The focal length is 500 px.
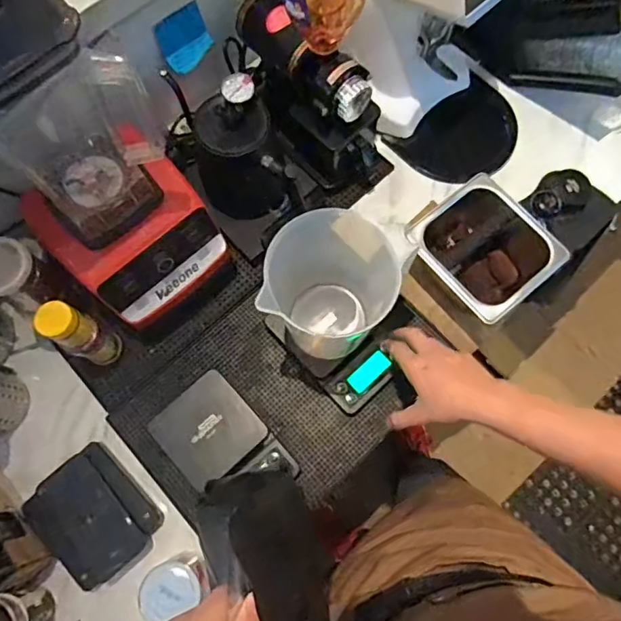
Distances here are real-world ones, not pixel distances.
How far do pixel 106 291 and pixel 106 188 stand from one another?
128mm

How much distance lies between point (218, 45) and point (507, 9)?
0.454 meters

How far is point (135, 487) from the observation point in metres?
0.686

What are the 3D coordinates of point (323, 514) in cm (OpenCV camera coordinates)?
(1.8, 28.0, 68.5)

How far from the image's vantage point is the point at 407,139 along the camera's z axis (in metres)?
0.852

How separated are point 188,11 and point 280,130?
0.205 m

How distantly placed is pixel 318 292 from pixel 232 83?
303 mm

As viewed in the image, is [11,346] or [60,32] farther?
[11,346]

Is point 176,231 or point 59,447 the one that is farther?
point 59,447

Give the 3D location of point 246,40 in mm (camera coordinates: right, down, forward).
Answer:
(-94, -397, 733)

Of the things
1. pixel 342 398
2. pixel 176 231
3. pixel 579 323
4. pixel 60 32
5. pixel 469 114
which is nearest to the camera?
pixel 60 32

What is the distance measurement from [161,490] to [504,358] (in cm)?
109.7

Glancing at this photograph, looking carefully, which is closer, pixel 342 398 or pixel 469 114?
pixel 342 398

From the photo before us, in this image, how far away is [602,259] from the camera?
151.1 centimetres

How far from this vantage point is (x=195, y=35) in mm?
699

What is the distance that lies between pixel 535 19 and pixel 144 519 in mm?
926

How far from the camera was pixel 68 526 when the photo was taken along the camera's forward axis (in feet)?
2.205

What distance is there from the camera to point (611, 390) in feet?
4.818

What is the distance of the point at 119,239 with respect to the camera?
62.0 cm

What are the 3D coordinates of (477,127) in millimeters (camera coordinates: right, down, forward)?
(291, -318, 870)

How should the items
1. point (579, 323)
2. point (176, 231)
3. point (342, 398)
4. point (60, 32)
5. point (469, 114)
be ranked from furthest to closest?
point (579, 323) > point (469, 114) > point (342, 398) > point (176, 231) > point (60, 32)

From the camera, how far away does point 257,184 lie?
767mm

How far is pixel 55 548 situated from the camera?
662 mm
